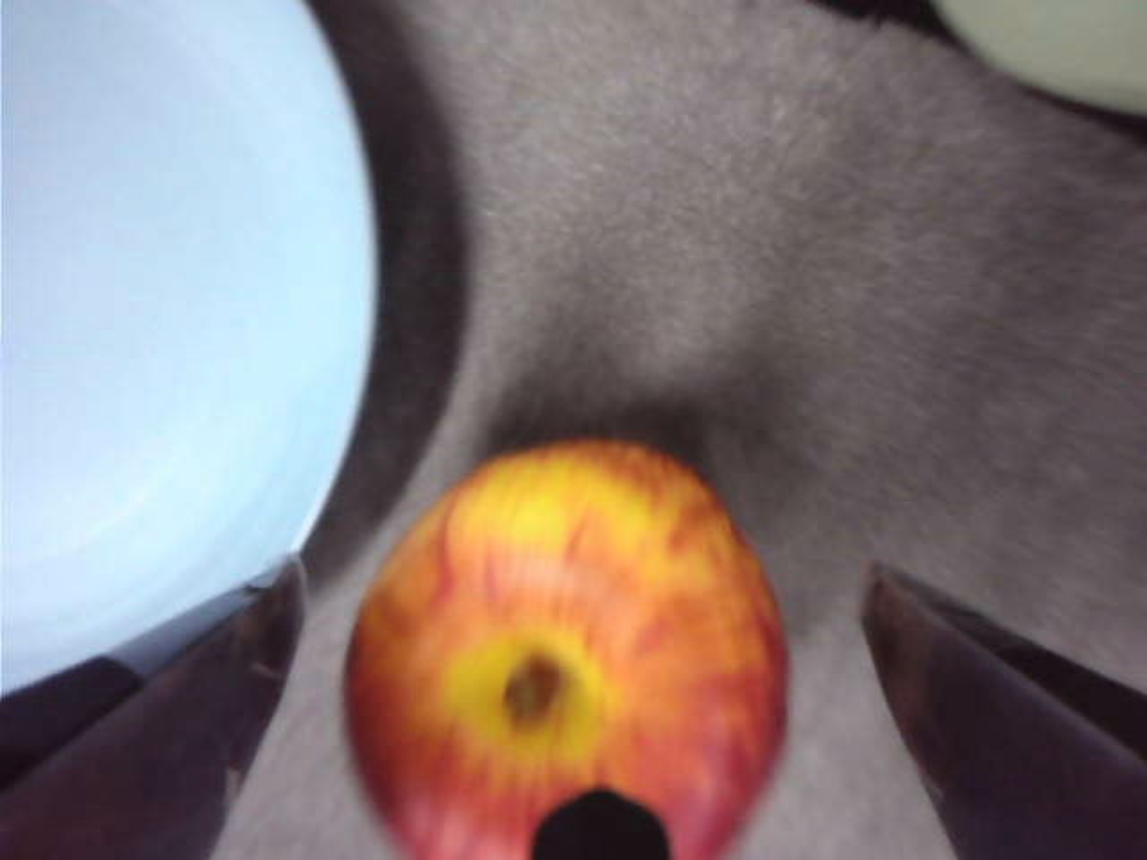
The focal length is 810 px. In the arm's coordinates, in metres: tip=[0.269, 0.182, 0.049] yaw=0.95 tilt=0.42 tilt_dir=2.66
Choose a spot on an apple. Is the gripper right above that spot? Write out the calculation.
Apple: pixel (565, 627)
Spot straight below the gripper: (587, 583)
Offset right in the image ≈ -0.001 m
Offset up in the image ≈ -0.002 m
Image right, in the arm's axes = (cos(yaw), sin(yaw)) = (cos(0.95), sin(0.95)) = (0.582, 0.813)
Image up, in the arm's axes = (-sin(yaw), cos(yaw)) = (-0.813, 0.582)
Move = offset right * image right + offset up * image up = -0.001 * (0.582, 0.813) + (-0.002) * (-0.813, 0.582) = (0.001, -0.002) m
Goal = tip + move = (0.269, 0.182) + (0.001, -0.002) = (0.270, 0.180) m
Distance to move = sqrt(0.001^2 + (-0.002)^2) = 0.002 m
Lined up (within 0.02 m)? 0.002 < 0.02, so yes
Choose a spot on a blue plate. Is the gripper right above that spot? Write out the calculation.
Blue plate: pixel (146, 323)
Spot straight below the gripper: (587, 583)
Offset right in the image ≈ -0.097 m
Offset up in the image ≈ 0.049 m
Image right, in the arm's axes = (cos(yaw), sin(yaw)) = (cos(0.95), sin(0.95)) = (0.582, 0.813)
Image up, in the arm's axes = (-sin(yaw), cos(yaw)) = (-0.813, 0.582)
Move = offset right * image right + offset up * image up = -0.097 * (0.582, 0.813) + 0.049 * (-0.813, 0.582) = (-0.096, -0.050) m
Goal = tip + move = (0.269, 0.182) + (-0.096, -0.050) = (0.173, 0.132) m
Distance to move = sqrt((-0.096)^2 + (-0.050)^2) = 0.108 m
Lined up (within 0.02 m)? 0.108 >= 0.02, so no
